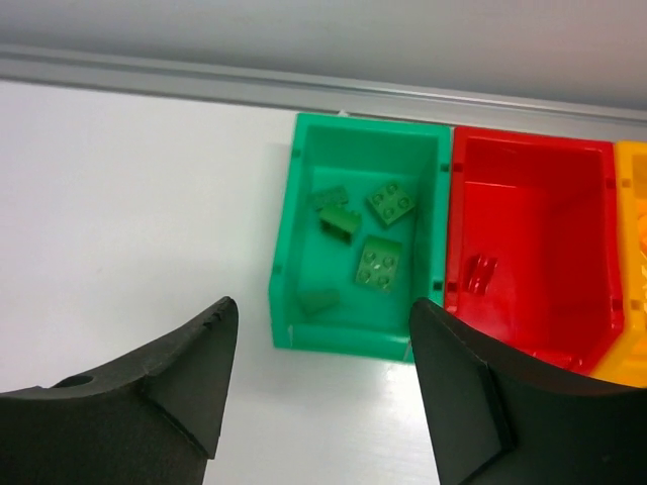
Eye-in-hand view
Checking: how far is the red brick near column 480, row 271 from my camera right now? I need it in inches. about 13 inches
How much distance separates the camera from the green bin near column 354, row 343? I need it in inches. about 12 inches
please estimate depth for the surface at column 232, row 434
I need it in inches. about 13 inches
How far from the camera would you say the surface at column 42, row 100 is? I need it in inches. about 16 inches
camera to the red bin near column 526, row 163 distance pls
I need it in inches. about 13 inches
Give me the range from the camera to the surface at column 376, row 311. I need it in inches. about 14 inches
